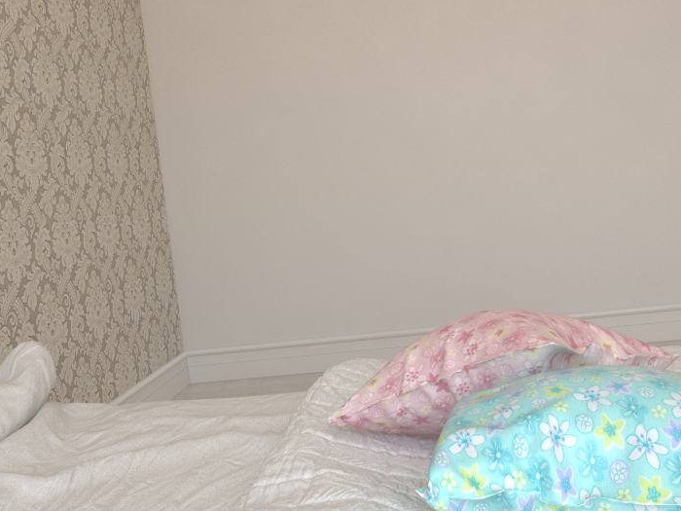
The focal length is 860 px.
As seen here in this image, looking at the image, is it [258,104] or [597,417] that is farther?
[258,104]

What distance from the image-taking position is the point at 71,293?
303cm

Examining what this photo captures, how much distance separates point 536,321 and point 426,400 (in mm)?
177

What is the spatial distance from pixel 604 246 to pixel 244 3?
6.48 ft

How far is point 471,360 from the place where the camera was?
3.63ft

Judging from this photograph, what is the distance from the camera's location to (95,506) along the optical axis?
1.19 meters

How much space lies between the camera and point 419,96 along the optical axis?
3882mm

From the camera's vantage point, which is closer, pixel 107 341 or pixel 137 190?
pixel 107 341

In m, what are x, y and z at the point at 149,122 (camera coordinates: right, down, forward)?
(-0.90, -0.63, 3.98)

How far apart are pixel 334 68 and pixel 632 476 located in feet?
10.8

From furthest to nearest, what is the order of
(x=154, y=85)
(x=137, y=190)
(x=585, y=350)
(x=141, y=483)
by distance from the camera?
(x=154, y=85) > (x=137, y=190) > (x=141, y=483) > (x=585, y=350)

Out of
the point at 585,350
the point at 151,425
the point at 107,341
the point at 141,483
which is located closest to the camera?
the point at 585,350

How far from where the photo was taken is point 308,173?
3987 millimetres

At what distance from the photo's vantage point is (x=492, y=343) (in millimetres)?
1084

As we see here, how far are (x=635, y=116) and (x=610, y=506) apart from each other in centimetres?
325

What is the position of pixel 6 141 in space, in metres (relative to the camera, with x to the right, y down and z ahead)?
(-1.06, -0.36, 2.66)

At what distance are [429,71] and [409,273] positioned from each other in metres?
0.93

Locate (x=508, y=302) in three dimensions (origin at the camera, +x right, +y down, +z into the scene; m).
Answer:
(0.75, 0.20, 3.93)

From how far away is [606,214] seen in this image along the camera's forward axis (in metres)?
3.83

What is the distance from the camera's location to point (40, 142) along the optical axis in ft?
9.48

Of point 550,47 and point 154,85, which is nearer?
point 550,47

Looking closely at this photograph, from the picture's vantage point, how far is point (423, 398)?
116cm

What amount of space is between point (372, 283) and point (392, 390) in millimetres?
2820
